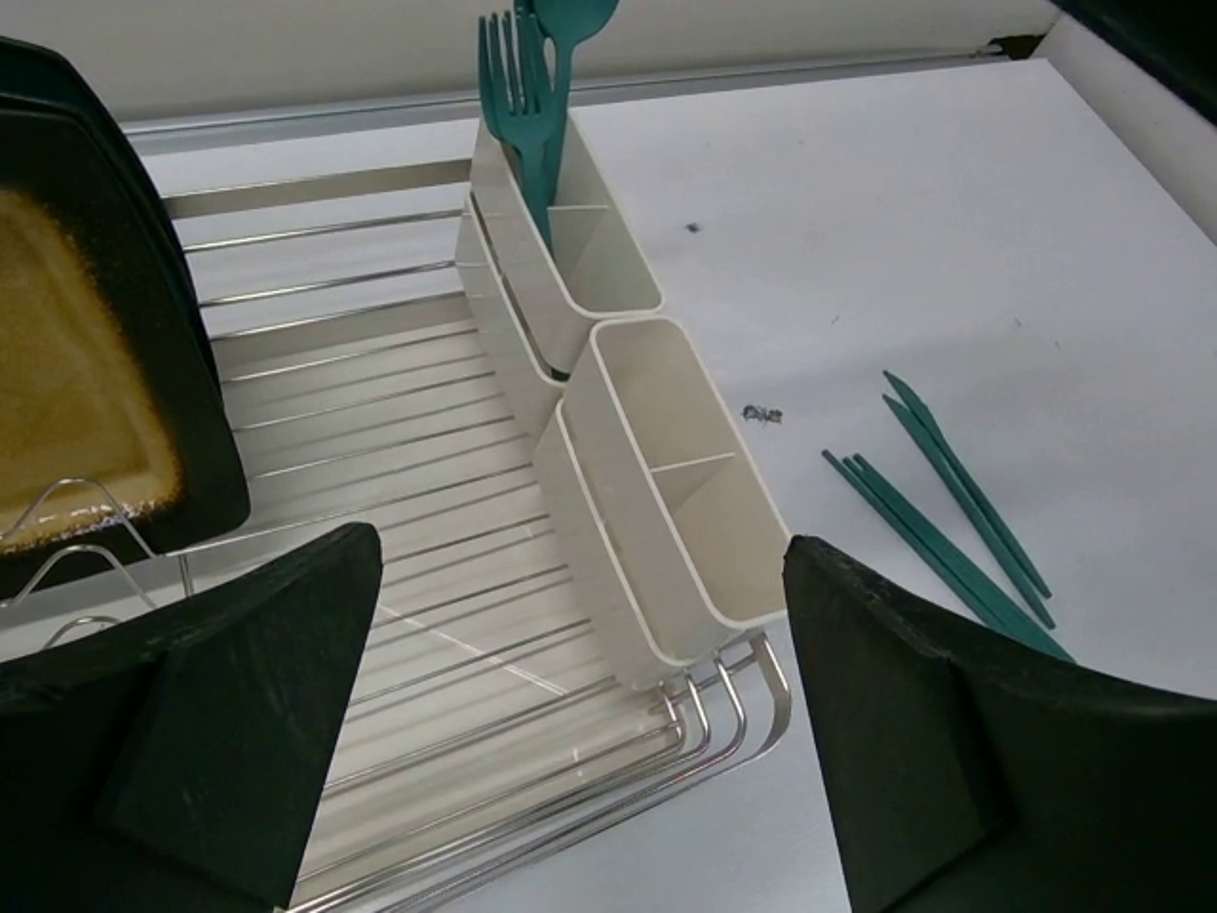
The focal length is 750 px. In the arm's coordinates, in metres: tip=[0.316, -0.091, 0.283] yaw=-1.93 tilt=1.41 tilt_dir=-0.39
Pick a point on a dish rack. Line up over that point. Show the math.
Dish rack: pixel (497, 746)
Going straight down, the gripper lands at: (493, 750)
Error right in the image ≈ 0.001 m
Error up in the image ≈ 0.003 m
Image right, in the arm's axes = (cos(yaw), sin(yaw)) = (cos(-1.93), sin(-1.93)) = (-0.352, -0.936)
Image up, in the arm's axes = (-sin(yaw), cos(yaw)) = (0.936, -0.352)
Move = error right * image right + error up * image up = 0.001 * (-0.352, -0.936) + 0.003 * (0.936, -0.352) = (0.002, -0.002) m
Goal = tip + move = (0.316, -0.091) + (0.002, -0.002) = (0.318, -0.093) m
Distance to move = sqrt(0.002^2 + (-0.002)^2) = 0.003 m
Lined up to begin with (within 0.02 m)? 0.003 < 0.02, so yes
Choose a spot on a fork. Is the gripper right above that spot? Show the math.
Fork: pixel (518, 90)
Going straight down, the gripper lands at: (493, 750)
Error right in the image ≈ -0.023 m (as if seen from straight overhead; perspective puts the point's pixel right of the landing spot)
Error up in the image ≈ 0.205 m
Image right, in the arm's axes = (cos(yaw), sin(yaw)) = (cos(-1.93), sin(-1.93)) = (-0.352, -0.936)
Image up, in the arm's axes = (-sin(yaw), cos(yaw)) = (0.936, -0.352)
Move = error right * image right + error up * image up = -0.023 * (-0.352, -0.936) + 0.205 * (0.936, -0.352) = (0.200, -0.051) m
Goal = tip + move = (0.316, -0.091) + (0.200, -0.051) = (0.516, -0.142) m
Distance to move = sqrt(0.200^2 + (-0.051)^2) = 0.206 m
Lined up (within 0.02 m)? 0.206 >= 0.02, so no
